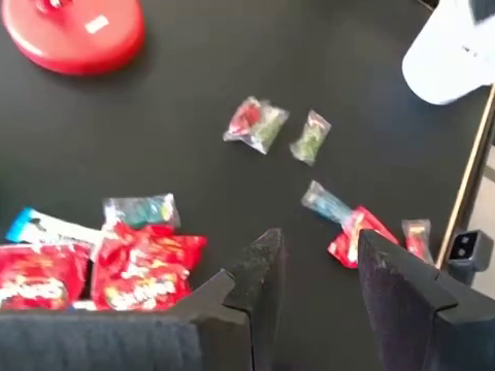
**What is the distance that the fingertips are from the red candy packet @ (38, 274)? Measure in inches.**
Straight-line range from the fingertips to the red candy packet @ (38, 274): 12.9 inches.

